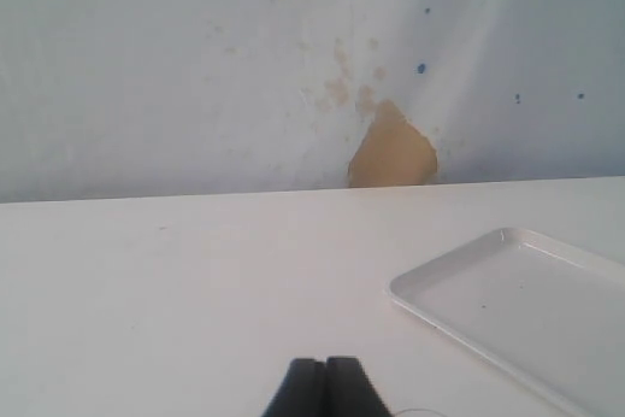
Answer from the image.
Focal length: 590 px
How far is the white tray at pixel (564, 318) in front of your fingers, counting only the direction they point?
about 305 mm
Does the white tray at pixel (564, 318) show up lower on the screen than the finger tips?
no
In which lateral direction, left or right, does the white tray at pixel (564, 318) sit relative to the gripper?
right
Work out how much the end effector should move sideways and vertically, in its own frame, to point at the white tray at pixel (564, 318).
right: 190 mm, down: 151 mm
